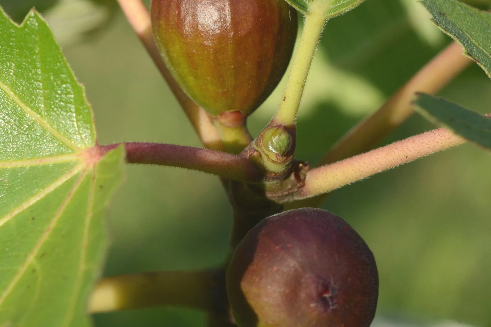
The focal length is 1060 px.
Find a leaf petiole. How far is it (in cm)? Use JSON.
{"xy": [193, 160], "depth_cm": 25.1}
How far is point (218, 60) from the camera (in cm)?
27.2
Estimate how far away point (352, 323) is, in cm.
24.9
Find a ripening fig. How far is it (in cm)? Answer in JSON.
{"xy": [223, 32], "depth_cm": 26.8}
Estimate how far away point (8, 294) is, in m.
0.24
